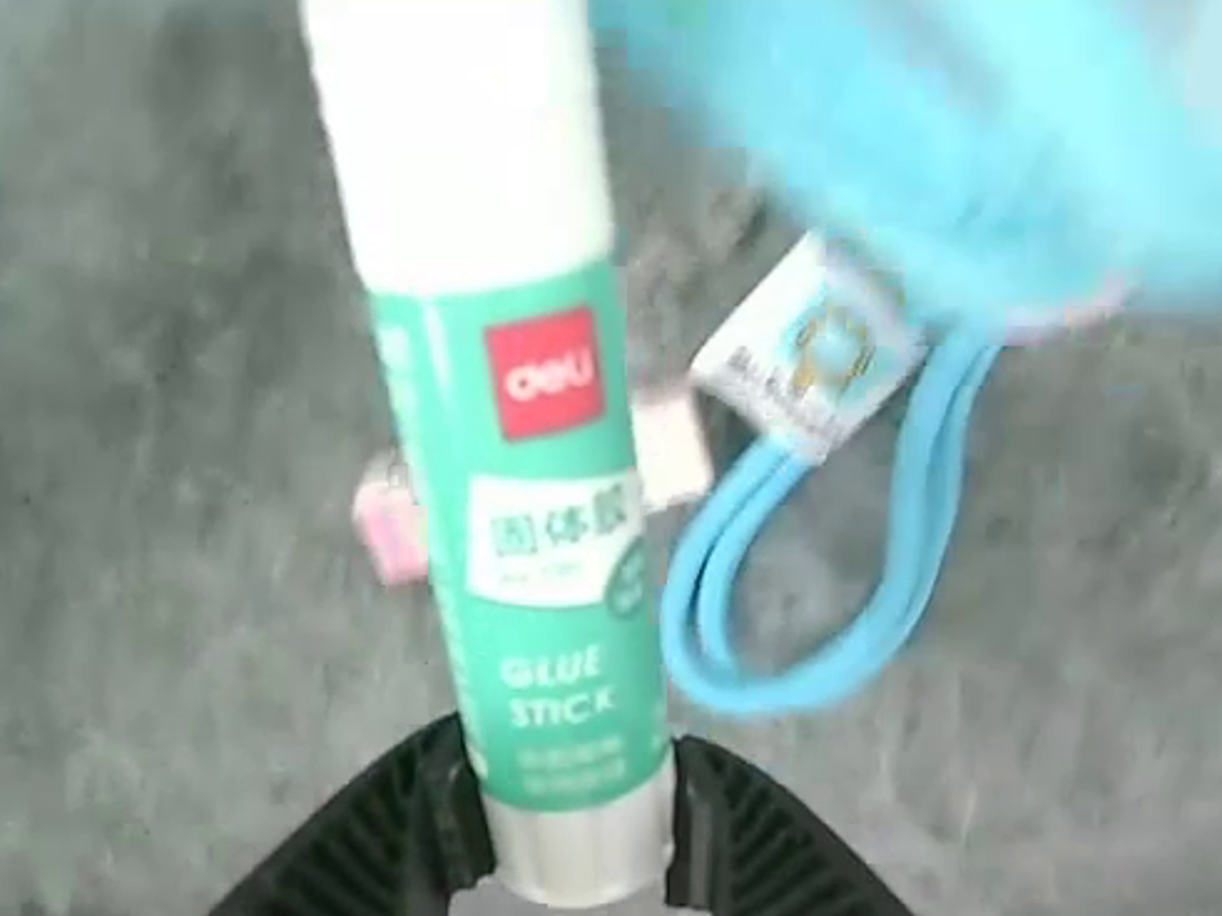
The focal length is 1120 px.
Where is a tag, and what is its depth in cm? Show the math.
Position in the image: (817, 347)
Endpoints: (750, 421), (877, 283)
Size in the image = √((877 − 750)² + (421 − 283)²) = 188 px
Real size ≈ 3.1 cm
Distance from the camera = focal length × real size ÷ size in the image = 1120 × 3.1 ÷ 188 = 18.5 cm
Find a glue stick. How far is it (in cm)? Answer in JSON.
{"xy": [459, 98], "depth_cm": 7.7}
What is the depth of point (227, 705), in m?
0.223
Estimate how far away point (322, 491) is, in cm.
20.4
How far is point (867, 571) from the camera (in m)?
0.210
